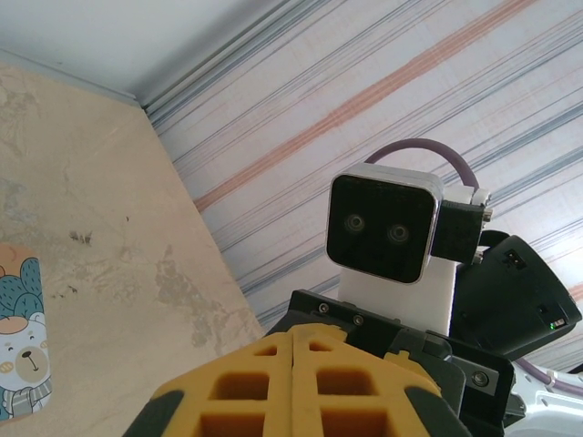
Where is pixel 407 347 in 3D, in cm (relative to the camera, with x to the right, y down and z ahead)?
(4.4, 4.8, 13.2)

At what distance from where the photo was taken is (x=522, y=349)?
189 millimetres

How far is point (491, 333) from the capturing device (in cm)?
19.0

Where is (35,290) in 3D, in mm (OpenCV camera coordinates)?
(-203, 58, 283)

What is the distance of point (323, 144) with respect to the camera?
0.760 m

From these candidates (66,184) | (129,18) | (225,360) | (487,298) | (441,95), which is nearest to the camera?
(225,360)

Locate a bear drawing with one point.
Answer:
(23, 350)

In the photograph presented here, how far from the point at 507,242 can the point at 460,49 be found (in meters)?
0.625

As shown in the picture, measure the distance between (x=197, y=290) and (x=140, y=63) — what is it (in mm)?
507

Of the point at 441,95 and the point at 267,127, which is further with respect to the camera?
the point at 267,127

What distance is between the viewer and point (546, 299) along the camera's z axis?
181 millimetres

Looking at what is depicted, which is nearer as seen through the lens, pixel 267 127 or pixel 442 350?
pixel 442 350

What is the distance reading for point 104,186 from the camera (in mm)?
533

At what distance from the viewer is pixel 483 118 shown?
69.0cm

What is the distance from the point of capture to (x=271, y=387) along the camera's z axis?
0.065m

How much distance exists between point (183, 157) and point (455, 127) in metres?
0.586

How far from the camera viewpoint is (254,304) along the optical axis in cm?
81.4

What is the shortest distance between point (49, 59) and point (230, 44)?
345mm
